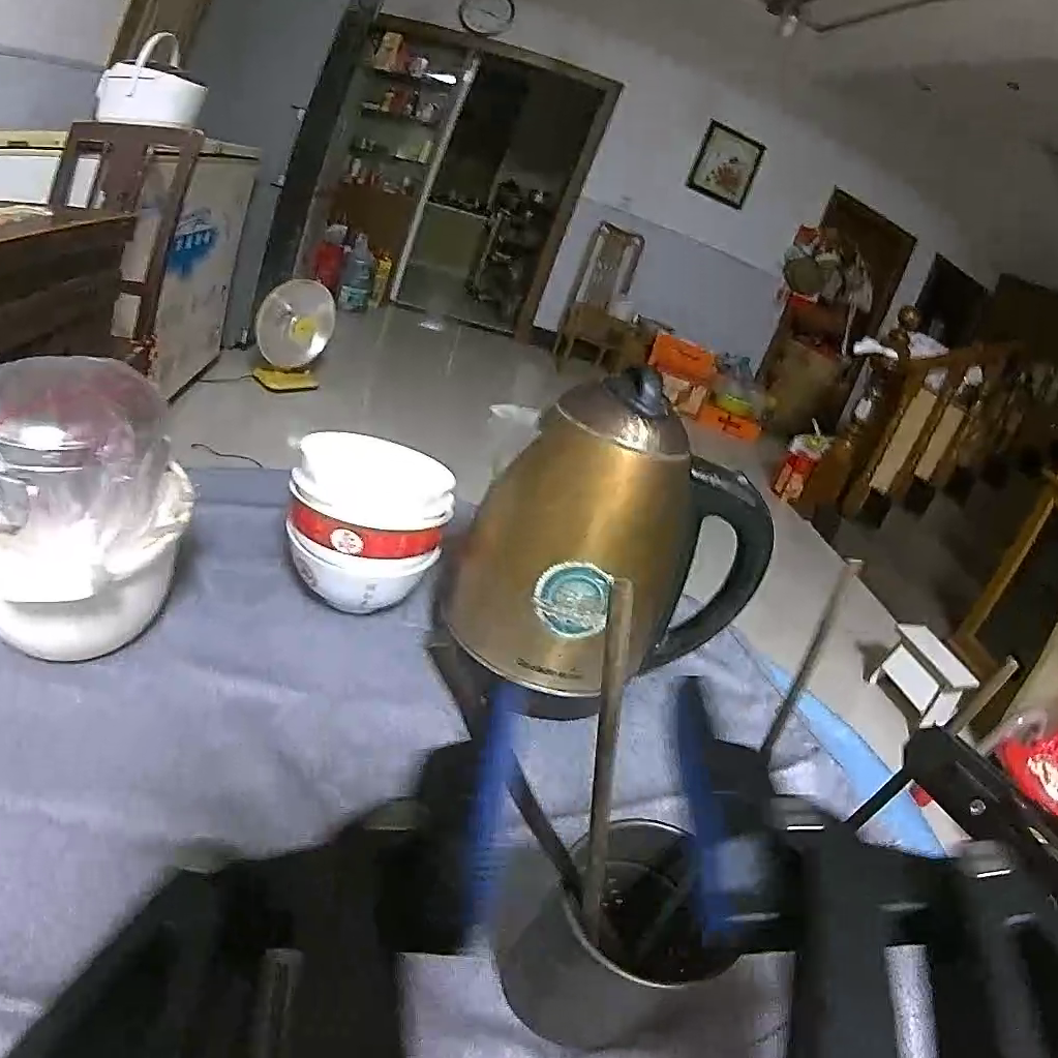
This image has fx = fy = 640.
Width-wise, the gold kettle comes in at 7.9 inches.
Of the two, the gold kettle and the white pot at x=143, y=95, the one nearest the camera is the gold kettle.
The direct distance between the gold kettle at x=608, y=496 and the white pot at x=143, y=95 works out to 64.6 inches.
